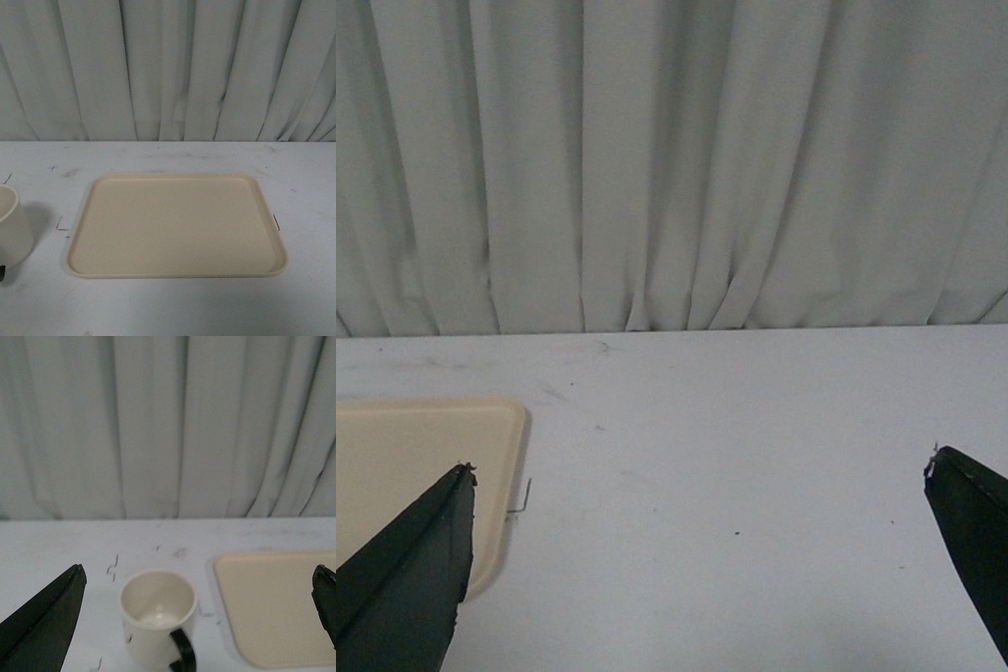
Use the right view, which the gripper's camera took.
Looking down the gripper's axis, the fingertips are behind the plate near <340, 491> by 25.3 cm.
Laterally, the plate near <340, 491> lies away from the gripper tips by 24.7 cm to the left.
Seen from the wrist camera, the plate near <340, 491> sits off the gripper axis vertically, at 26.0 cm down.
